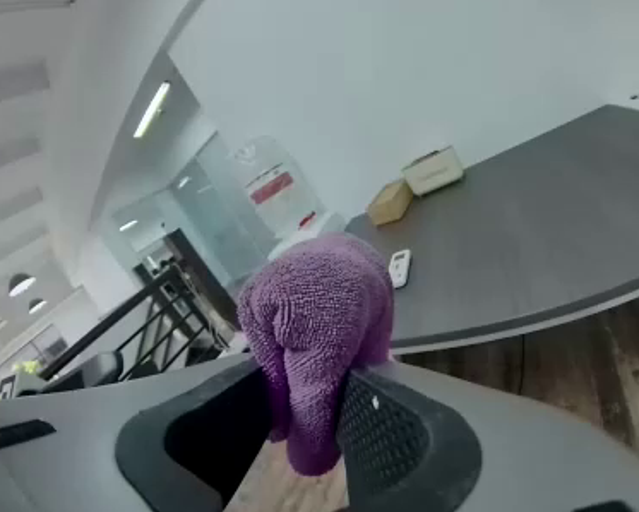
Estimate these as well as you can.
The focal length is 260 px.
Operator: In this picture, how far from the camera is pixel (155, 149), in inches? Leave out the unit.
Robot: 141.1
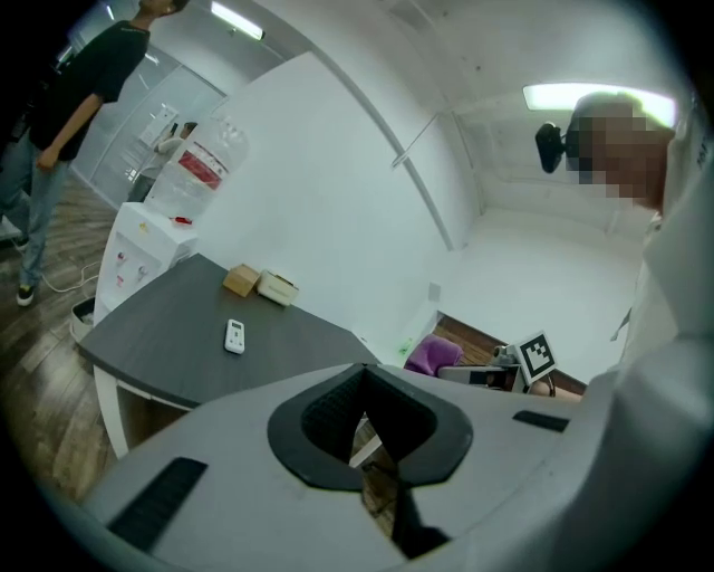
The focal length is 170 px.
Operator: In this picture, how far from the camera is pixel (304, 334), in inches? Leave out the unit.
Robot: 29.3
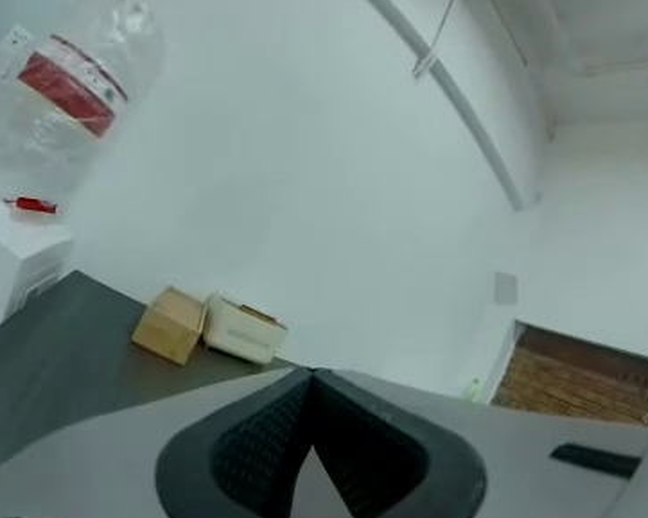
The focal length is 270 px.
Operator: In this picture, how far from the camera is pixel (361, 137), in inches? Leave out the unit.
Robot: 35.0
